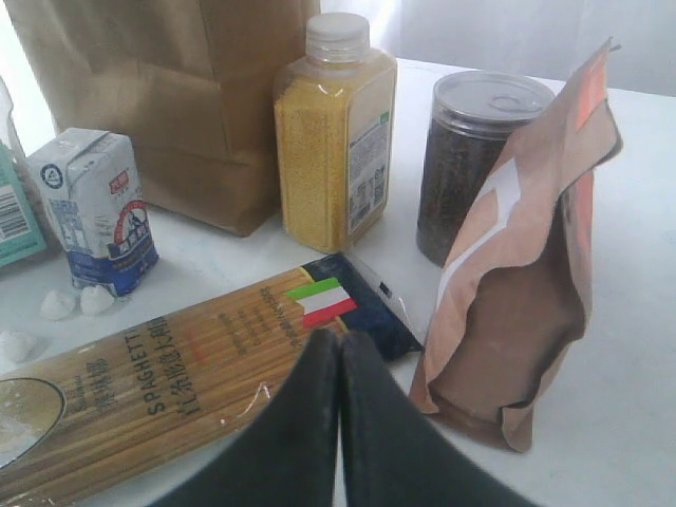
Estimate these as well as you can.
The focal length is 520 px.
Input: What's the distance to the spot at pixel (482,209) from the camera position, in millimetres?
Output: 254 millimetres
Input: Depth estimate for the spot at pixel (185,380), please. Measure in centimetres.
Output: 27.0 centimetres
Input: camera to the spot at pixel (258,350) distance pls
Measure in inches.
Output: 11.2 inches
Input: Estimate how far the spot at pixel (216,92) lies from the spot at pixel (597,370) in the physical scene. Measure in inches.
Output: 11.1 inches
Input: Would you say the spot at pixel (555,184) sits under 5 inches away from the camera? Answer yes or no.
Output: no
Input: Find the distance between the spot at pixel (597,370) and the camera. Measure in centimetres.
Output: 30.7 centimetres
